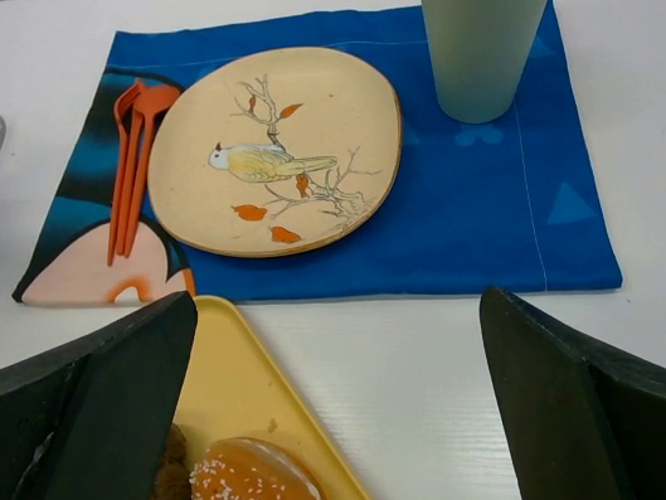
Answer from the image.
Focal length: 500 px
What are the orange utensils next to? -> The orange utensils are next to the plate with a bird painted on it.
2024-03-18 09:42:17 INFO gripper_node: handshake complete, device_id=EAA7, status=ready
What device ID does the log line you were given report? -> The log line reports the device ID EAA7.
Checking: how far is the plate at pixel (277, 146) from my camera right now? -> approx. 0.396 metres
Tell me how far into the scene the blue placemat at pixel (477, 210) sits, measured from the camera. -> approx. 0.342 metres
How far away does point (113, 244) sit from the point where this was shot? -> approx. 0.386 metres
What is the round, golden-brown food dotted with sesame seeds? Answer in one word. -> Bun
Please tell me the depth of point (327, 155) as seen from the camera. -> approx. 0.383 metres
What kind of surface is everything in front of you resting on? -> A white tabletop
